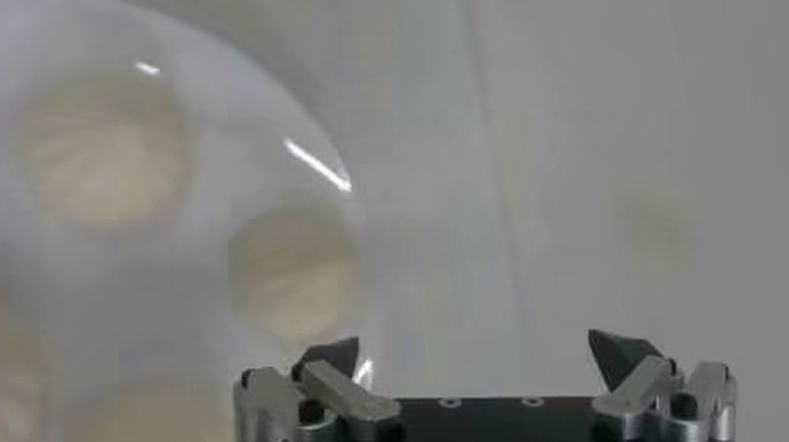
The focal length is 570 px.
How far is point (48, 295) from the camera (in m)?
0.268
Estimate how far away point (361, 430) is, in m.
0.146
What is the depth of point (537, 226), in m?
0.540
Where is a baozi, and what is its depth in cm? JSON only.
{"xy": [290, 271], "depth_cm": 36.6}
